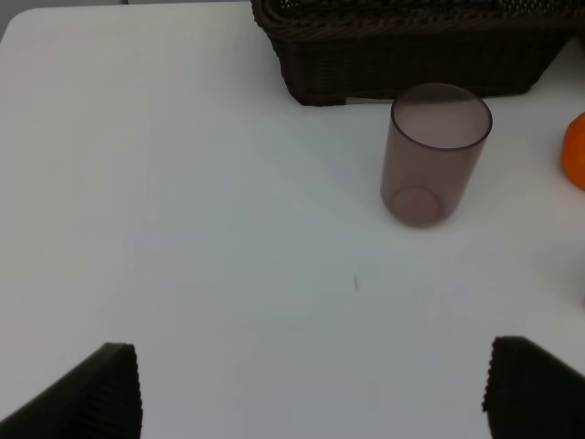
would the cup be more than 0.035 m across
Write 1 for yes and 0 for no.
1
